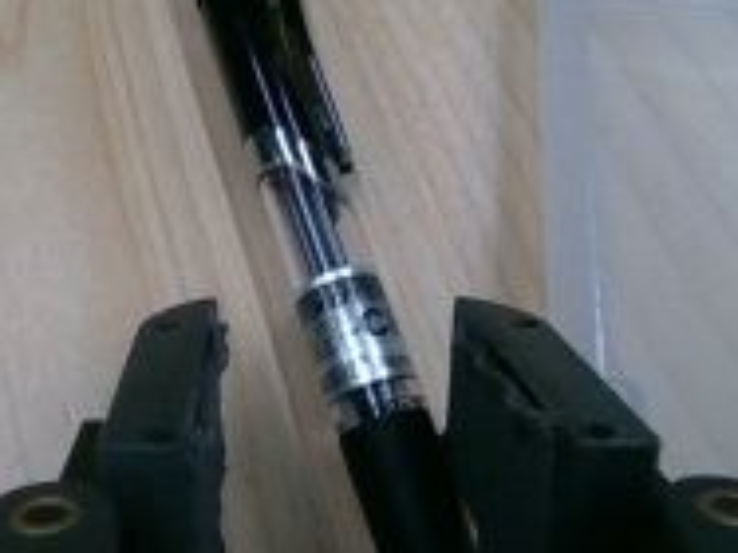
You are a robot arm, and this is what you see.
Calculate the distance from the surface at (x=526, y=503) to the surface at (x=582, y=29).
a) 2 inches
b) 4 inches
b

Which of the two, the surface at (x=522, y=13) or the surface at (x=147, y=448), is further from the camera?
a) the surface at (x=522, y=13)
b) the surface at (x=147, y=448)
a

Which would the camera see as farther away: the surface at (x=542, y=369) or the surface at (x=467, y=152)?
a) the surface at (x=542, y=369)
b) the surface at (x=467, y=152)
b

